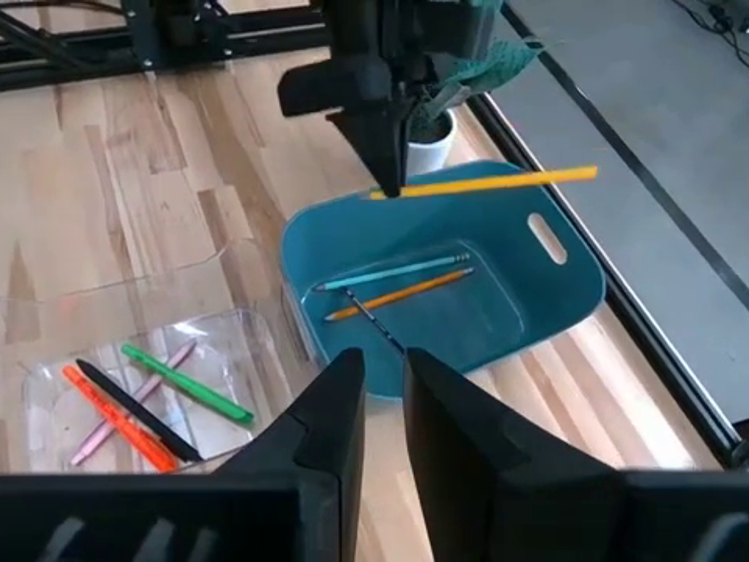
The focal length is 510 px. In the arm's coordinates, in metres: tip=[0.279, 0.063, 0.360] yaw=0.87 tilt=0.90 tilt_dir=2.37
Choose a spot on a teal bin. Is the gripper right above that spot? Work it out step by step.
Teal bin: at (567, 297)
Where the gripper would land: (314, 531)
Offset right in the image ≈ 0.239 m
Offset up in the image ≈ 0.203 m
Image right, in the arm's axes = (cos(yaw), sin(yaw)) = (cos(0.87), sin(0.87)) = (0.645, 0.764)
Image up, in the arm's axes = (-sin(yaw), cos(yaw)) = (-0.764, 0.645)
Move = offset right × image right + offset up × image up = 0.239 × (0.645, 0.764) + 0.203 × (-0.764, 0.645) = (-0.001, 0.314) m
New position = tip + move = (0.279, 0.063) + (-0.001, 0.314) = (0.278, 0.377) m
Length of the move = √((-0.001)² + 0.314²) = 0.314 m
Lined up (within 0.02 m)? 0.314 ≥ 0.02, so no
